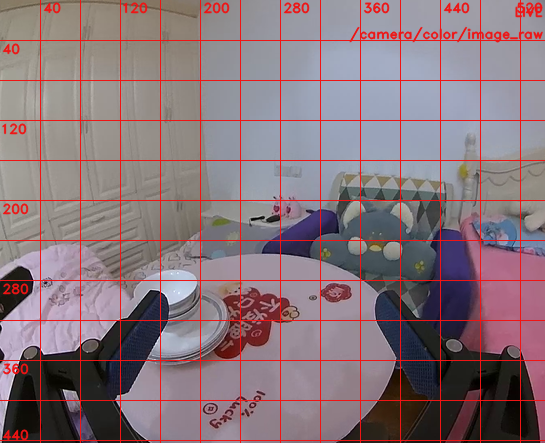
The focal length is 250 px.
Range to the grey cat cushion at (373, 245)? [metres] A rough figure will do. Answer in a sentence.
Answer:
In camera coordinates, the grey cat cushion at (373, 245) has a depth of 1.1 meters.
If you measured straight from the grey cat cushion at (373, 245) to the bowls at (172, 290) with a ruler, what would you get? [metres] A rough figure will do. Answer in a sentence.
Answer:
The straight-line distance between the grey cat cushion at (373, 245) and the bowls at (172, 290) is 0.9 meters.
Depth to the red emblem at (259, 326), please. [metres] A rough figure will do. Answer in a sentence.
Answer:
The estimated depth of the red emblem at (259, 326) from the camera is 0.4 meters.
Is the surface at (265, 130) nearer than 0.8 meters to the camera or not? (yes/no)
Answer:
No
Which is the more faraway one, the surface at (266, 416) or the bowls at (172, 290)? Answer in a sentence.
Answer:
Looking at the surface at (266, 416) and the bowls at (172, 290), the one further back is the bowls at (172, 290).
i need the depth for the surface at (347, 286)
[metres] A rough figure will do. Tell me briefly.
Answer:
The surface at (347, 286) is at a depth of 0.5 meters.
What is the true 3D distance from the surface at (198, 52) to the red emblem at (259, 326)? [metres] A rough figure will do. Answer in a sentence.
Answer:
In the real scene, the surface at (198, 52) and the red emblem at (259, 326) are separated by 2.6 meters, point to point.
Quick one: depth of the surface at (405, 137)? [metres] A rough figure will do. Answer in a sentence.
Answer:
Judging by eye, the surface at (405, 137) is 1.3 meters from the camera.
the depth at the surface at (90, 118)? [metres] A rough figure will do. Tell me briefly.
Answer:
The scene depth at the surface at (90, 118) is 1.4 meters.
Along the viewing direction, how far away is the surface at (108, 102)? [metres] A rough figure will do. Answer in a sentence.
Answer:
From the lens, the surface at (108, 102) is about 1.5 meters away.
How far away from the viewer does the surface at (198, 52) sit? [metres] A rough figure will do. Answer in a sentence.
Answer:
The z-distance from the camera to the surface at (198, 52) is 2.0 meters.
